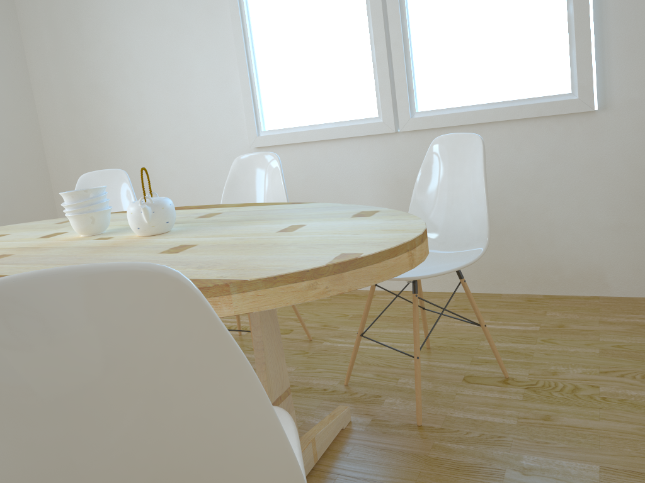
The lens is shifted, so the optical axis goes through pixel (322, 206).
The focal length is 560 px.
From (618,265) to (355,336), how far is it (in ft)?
4.26

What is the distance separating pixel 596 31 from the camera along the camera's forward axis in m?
2.51

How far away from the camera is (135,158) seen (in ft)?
12.7

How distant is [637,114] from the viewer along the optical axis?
2.50 m

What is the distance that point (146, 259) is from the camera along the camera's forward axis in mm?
1388

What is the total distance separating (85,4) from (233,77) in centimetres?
129

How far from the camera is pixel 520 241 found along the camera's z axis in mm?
2831

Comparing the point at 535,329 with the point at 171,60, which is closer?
the point at 535,329

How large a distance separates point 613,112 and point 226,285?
85.9 inches

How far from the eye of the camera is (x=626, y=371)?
1.98m

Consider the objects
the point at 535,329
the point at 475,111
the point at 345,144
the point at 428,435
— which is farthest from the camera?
the point at 345,144

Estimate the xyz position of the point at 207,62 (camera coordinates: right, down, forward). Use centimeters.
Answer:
(-71, -89, 345)

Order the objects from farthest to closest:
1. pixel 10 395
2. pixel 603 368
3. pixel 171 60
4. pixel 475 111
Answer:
1. pixel 171 60
2. pixel 475 111
3. pixel 603 368
4. pixel 10 395

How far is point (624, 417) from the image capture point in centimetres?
171

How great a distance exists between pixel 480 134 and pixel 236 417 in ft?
7.92

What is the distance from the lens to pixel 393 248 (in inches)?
47.2

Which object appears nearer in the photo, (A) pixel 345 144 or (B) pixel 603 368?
(B) pixel 603 368

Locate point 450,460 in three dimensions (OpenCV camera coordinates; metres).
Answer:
(0.37, 0.74, 1.61)

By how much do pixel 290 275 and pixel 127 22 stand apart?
3.14m

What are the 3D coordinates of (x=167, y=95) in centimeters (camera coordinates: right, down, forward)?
(-101, -73, 363)

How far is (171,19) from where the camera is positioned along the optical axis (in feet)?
11.5

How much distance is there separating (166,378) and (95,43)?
3.73 meters

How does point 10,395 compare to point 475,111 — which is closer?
point 10,395
